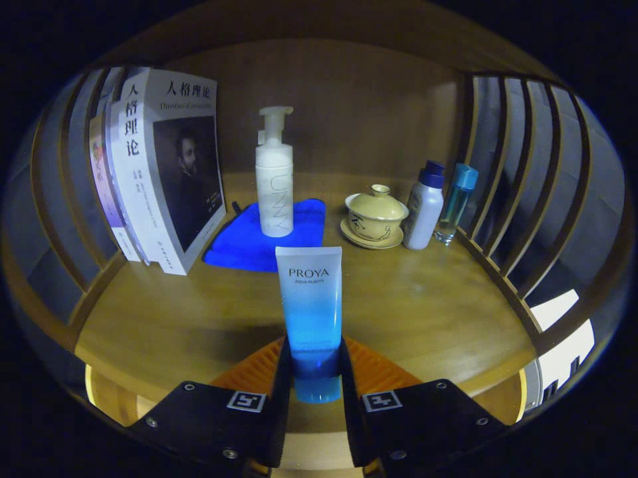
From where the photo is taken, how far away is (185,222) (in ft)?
0.69

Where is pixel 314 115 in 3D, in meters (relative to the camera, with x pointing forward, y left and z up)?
(0.272, 0.005, 0.208)

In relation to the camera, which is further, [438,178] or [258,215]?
[258,215]

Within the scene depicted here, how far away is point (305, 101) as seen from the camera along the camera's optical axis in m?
0.26

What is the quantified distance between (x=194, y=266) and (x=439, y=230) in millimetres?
365

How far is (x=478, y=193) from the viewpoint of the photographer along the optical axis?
0.28 meters

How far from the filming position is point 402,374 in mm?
79

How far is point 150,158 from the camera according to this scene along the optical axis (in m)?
0.13

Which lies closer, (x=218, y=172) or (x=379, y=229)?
(x=379, y=229)

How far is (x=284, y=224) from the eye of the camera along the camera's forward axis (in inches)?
10.35

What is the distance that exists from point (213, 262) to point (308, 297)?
17.1 centimetres

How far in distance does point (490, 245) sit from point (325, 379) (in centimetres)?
30.2

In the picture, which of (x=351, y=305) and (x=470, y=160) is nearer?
(x=351, y=305)

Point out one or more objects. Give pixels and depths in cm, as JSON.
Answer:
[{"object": "white pump bottle", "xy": [274, 176], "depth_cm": 22.1}, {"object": "teal cap", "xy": [465, 176], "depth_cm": 24.6}, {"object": "saucer", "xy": [373, 243], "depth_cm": 27.1}, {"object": "folded blue cloth", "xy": [255, 245], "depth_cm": 24.1}, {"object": "countertop", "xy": [202, 318], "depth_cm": 17.2}, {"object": "dark cap", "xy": [432, 178], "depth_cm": 23.2}]

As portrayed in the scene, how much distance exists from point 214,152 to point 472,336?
16.57 inches

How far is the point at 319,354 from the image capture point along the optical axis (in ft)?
0.36

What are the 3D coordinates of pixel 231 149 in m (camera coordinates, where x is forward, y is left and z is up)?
(0.291, 0.133, 0.160)

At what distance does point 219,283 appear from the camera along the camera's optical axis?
0.700ft
